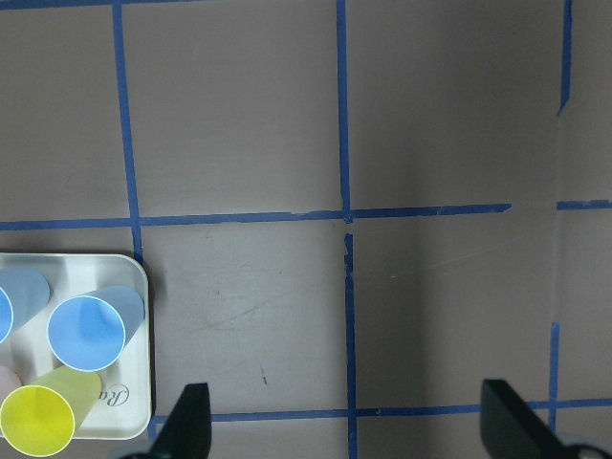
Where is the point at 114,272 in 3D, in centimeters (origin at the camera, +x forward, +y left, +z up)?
(50.3, 22.0, -4.6)

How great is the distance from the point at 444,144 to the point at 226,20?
271 mm

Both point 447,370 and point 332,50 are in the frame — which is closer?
point 332,50

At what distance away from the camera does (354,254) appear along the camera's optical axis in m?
0.505

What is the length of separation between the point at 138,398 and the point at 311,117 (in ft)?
1.256

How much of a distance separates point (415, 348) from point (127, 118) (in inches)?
16.40

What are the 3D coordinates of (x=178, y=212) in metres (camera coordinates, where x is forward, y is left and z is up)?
(0.498, 0.146, 0.021)

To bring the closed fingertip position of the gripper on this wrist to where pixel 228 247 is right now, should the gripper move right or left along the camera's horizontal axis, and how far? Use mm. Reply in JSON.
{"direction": "left", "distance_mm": 104}

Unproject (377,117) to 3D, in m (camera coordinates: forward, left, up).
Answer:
(0.485, -0.075, 0.125)

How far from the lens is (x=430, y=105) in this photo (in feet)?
1.588

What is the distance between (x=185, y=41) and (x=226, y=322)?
1.030ft

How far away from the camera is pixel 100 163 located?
49.1 centimetres

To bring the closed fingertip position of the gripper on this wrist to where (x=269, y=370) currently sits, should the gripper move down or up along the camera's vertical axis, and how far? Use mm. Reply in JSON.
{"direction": "down", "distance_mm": 106}

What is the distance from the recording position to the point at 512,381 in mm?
524

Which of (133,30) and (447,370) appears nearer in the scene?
(133,30)

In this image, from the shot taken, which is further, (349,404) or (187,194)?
(349,404)

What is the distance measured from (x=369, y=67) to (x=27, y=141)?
15.11 inches

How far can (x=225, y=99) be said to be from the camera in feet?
1.582

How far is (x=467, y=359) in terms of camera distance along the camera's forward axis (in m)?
0.521

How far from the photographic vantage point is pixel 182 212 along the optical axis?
49.8 cm

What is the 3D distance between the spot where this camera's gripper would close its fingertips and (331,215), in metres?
0.347

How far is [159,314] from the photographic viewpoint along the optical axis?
0.513m

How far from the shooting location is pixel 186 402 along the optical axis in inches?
5.16

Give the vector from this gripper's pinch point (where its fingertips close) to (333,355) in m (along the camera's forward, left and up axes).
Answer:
(0.359, -0.016, -0.088)

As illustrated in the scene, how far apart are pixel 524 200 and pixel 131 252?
17.60 inches
